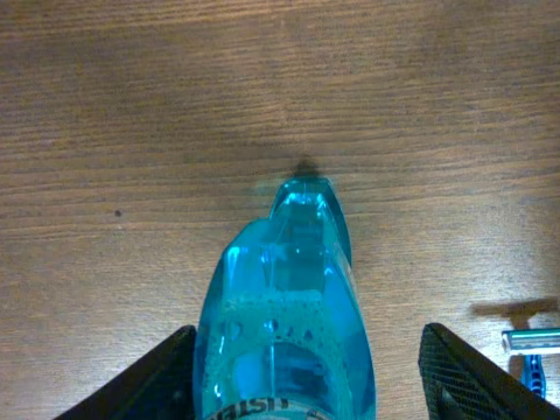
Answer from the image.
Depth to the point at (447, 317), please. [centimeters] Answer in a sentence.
Relative to the camera, the point at (447, 317) sits at a depth of 20.2 centimeters.
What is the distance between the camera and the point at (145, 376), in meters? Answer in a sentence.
The z-distance from the camera to the point at (145, 376) is 0.070 meters.
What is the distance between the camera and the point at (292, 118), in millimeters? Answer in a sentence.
Along the camera's viewing axis, the point at (292, 118) is 193 millimeters out.
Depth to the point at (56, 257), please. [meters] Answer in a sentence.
The range from the camera to the point at (56, 257) is 0.225 meters.
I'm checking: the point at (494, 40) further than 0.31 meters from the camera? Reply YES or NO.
NO
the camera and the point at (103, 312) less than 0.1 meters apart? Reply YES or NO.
NO
